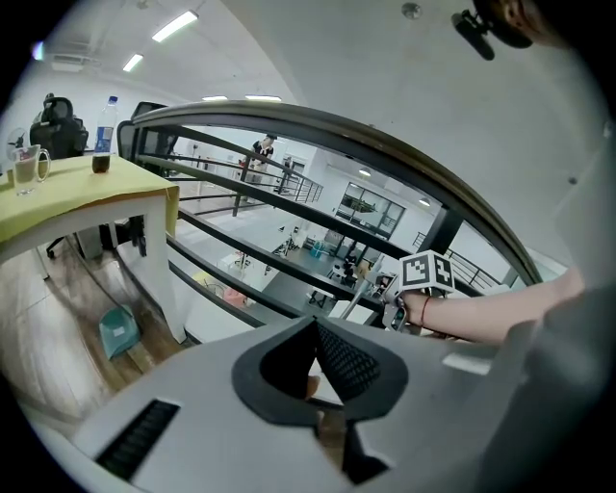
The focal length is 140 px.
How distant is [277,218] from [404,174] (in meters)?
2.710

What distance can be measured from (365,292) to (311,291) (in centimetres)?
498.6

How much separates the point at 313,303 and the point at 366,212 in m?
4.675

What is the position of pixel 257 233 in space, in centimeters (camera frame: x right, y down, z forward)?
(-85.3, -19.3, 229.5)

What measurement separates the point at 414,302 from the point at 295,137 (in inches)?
16.97

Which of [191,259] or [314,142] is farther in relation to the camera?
[191,259]

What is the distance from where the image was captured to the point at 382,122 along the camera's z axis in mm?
237

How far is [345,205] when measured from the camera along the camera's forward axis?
6.577 meters

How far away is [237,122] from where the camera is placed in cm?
30.4

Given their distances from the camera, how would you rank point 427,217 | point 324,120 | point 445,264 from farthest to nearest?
1. point 427,217
2. point 324,120
3. point 445,264

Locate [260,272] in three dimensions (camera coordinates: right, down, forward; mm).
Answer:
(-1320, 717, 3747)

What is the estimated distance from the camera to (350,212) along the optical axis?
660.6 cm

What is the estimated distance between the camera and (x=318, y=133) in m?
0.276

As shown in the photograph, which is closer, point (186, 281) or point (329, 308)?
point (186, 281)

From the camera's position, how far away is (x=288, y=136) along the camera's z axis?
0.299 metres

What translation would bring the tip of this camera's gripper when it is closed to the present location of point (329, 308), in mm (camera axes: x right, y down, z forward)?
(675, 2125, 4628)

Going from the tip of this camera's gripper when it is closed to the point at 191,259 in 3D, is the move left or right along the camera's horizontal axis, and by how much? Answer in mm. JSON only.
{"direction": "left", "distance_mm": 526}

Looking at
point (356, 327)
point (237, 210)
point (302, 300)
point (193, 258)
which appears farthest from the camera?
point (302, 300)

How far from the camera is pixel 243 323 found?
66.2 centimetres

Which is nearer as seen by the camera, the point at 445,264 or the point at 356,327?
the point at 356,327

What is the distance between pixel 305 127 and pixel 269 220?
2.324 meters

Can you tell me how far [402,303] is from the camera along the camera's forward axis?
23.8 centimetres

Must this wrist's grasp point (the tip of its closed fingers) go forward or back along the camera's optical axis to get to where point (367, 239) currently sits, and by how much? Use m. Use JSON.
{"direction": "forward", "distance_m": 0.228}

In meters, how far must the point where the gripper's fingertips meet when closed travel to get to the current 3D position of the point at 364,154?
0.317

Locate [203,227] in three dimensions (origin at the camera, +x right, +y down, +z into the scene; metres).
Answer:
(-0.382, -0.063, 0.455)

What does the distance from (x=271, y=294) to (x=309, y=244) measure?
3.580 m

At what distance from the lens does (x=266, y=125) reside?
29.4cm
